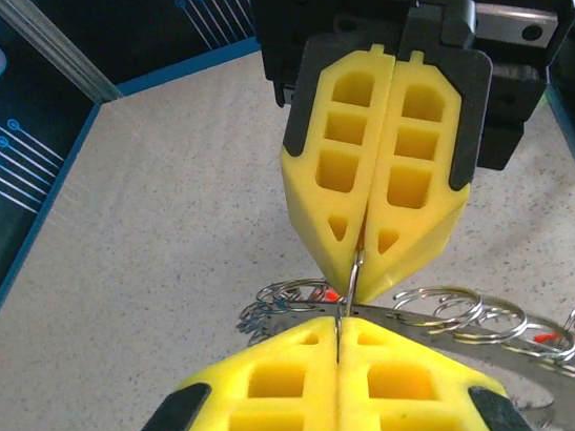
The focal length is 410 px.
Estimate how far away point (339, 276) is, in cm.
10.3
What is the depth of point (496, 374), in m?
0.295
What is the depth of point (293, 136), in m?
0.109
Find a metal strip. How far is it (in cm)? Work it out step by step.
Pixel: (16, 8)
Edges: (39, 52), (60, 31)
Size in pixels = √((60 − 39)² + (52 − 31)²) = 30 px
Real size ≈ 5.1 cm
Depth = focal length × real size / size in pixels = 410 × 5.1 / 30 = 69.7 cm
